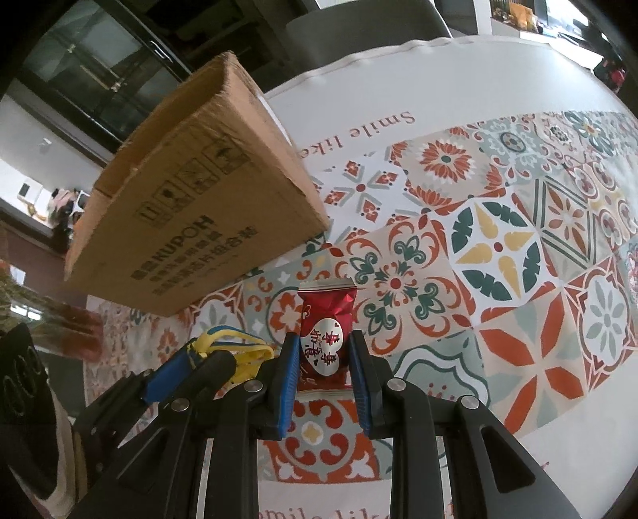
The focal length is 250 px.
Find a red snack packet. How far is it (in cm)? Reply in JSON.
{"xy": [329, 300], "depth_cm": 11.8}
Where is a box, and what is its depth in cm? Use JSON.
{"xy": [207, 193], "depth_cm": 13.5}
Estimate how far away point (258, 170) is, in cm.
13.4
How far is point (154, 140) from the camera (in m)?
0.195
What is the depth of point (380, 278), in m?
0.190
